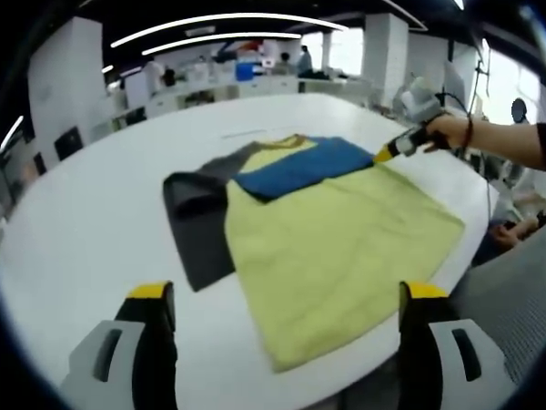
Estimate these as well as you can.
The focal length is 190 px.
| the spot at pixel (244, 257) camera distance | 22.1 centimeters |
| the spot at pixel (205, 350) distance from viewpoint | 13.7 centimeters |
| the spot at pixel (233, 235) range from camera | 24.7 centimeters |
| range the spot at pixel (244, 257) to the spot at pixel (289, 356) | 12.4 centimeters |
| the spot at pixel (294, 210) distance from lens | 27.7 centimeters |
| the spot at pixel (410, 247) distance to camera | 20.9 centimeters |
